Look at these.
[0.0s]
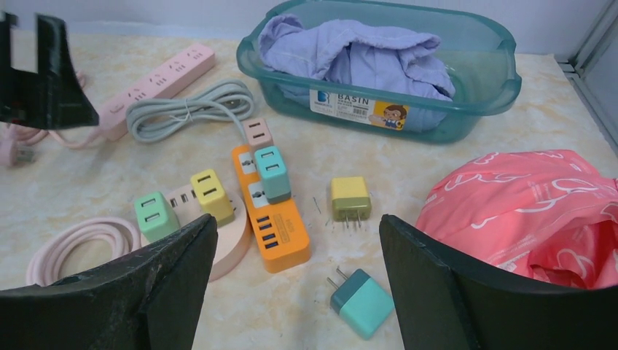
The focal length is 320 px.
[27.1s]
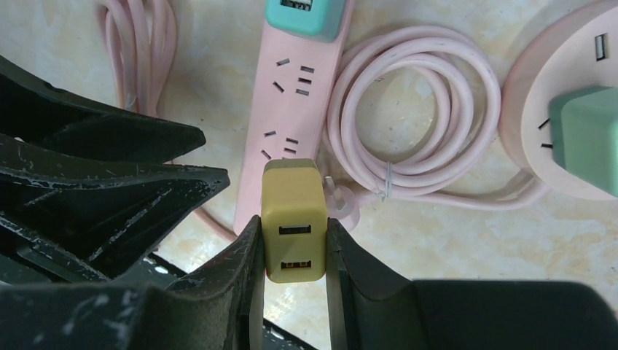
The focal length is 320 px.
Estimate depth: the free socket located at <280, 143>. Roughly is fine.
19cm

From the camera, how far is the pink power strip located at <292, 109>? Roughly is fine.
18cm

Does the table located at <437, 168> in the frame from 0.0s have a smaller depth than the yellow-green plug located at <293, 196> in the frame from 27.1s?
No

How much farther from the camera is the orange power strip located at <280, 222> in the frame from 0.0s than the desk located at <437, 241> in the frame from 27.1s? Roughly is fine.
8cm

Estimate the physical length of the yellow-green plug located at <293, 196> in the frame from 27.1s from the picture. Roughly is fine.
5cm

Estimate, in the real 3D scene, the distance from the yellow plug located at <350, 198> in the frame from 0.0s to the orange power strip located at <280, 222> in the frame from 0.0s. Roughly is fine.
8cm

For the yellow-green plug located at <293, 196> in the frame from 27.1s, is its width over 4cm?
No

